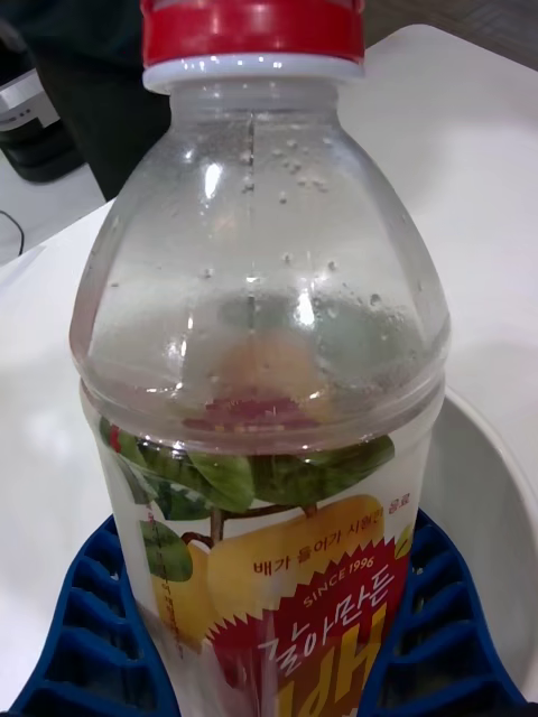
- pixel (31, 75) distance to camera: 172.4 centimetres.
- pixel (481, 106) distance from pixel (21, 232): 184.7 centimetres.
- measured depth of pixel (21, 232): 187.9 centimetres.
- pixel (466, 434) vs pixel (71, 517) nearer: Pixel (466, 434).
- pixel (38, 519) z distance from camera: 47.1 centimetres.
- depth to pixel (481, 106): 65.2 centimetres.
